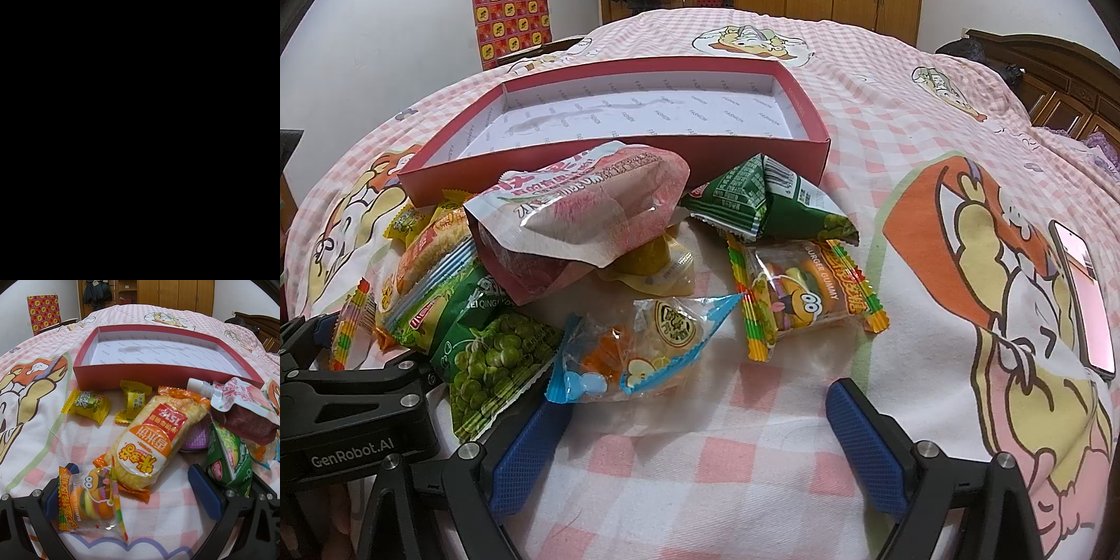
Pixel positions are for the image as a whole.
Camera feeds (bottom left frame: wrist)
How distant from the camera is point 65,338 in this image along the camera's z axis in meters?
0.313

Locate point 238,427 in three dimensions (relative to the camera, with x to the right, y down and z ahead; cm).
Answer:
(8.2, 0.5, 8.8)

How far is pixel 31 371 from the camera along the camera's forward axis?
15.8cm

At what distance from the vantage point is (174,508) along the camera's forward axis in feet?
0.238

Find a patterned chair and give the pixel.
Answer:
[44, 312]

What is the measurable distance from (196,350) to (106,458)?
0.267 m

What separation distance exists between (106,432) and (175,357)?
0.547 feet

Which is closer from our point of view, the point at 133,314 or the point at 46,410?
the point at 46,410

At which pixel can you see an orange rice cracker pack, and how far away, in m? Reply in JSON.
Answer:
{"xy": [153, 439], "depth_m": 0.085}

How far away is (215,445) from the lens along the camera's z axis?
0.088 m

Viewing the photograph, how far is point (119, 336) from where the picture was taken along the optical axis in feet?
0.761

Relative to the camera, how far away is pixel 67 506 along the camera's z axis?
0.058 metres

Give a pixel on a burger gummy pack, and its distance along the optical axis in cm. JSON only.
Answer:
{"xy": [88, 499], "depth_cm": 6.0}

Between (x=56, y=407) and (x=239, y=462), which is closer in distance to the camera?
(x=239, y=462)

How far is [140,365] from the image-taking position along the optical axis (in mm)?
116

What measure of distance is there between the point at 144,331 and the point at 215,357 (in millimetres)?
157

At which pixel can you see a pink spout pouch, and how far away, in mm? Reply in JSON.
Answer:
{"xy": [237, 400], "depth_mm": 82}

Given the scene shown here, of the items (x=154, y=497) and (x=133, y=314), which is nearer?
(x=154, y=497)

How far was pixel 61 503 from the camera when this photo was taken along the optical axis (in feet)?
0.195

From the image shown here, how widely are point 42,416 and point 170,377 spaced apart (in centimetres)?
14.4

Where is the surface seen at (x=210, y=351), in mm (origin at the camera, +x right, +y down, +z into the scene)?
(163, -160, 243)

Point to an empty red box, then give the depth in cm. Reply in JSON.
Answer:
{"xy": [129, 375], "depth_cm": 12.4}
